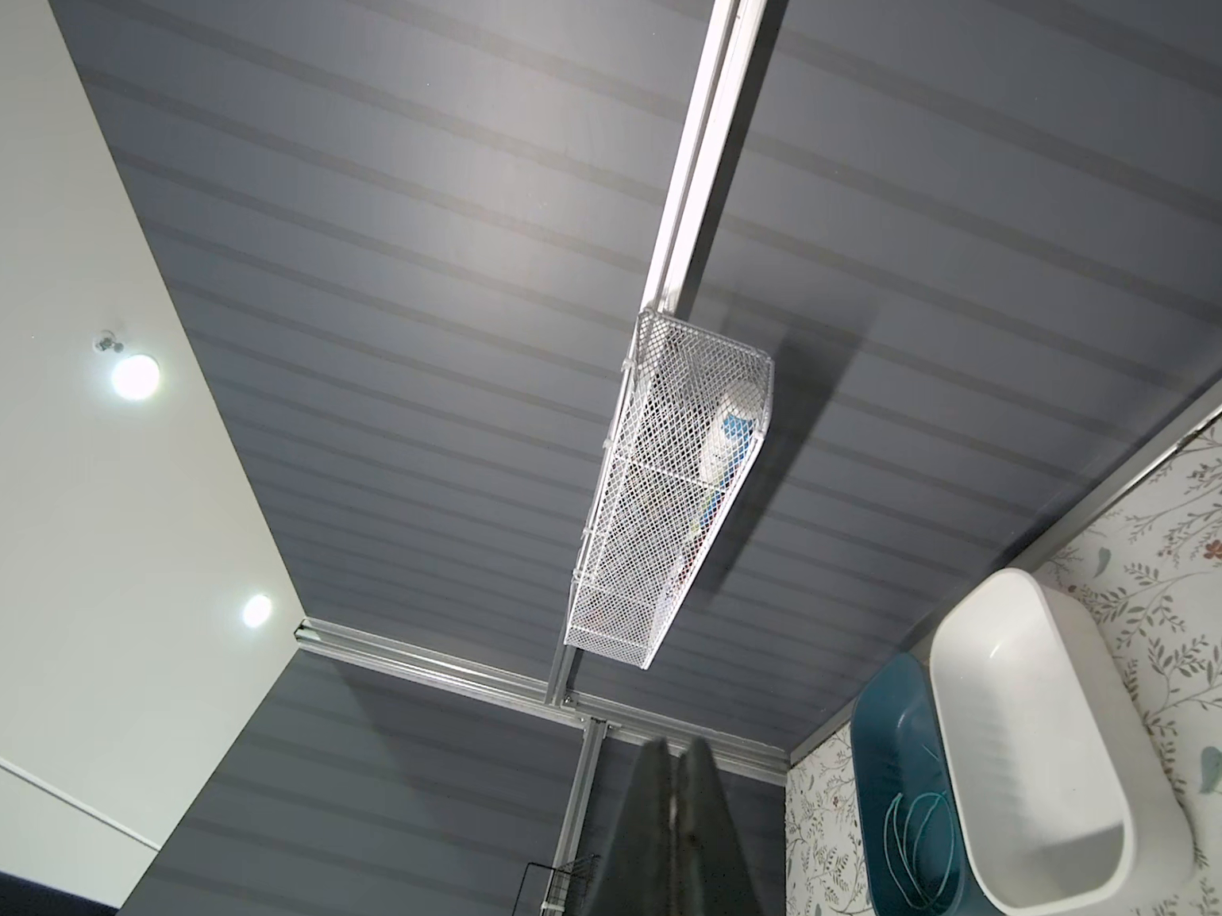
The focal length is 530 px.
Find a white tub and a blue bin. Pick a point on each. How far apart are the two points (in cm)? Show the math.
White tub: pixel (1077, 835), depth ≈ 43.6 cm
Blue bin: pixel (897, 739), depth ≈ 68.7 cm
Offset across the image ≈ 6.5 cm
Depth offset = 68.7 - 43.6 = 25.1 cm
Straight-line distance = √(offset across the image² + depth offset²) = √(6.5² + 25.1²) = 25.9 cm
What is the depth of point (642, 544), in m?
0.506
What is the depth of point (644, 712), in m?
1.033
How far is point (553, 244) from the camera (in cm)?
45.0
